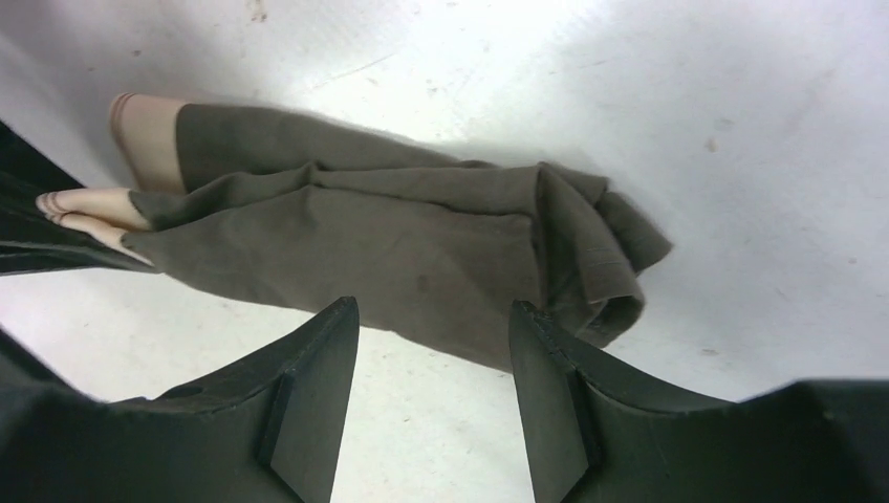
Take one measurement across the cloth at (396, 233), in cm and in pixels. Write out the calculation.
Actual size ≈ 20.6 cm
Edges: (183, 179), (643, 296)
Apparent size = √((643 − 183)² + (296 − 179)²) = 475 px
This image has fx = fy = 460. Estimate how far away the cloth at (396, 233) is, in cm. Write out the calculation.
Depth = focal length × actual size / apparent size = 460 × 20.6 / 475 = 19.9 cm
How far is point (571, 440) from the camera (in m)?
0.079
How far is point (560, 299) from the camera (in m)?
0.179
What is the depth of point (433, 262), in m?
0.194
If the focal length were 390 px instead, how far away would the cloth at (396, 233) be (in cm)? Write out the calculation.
Depth = focal length × actual size / apparent size = 390 × 20.6 / 475 = 16.9 cm
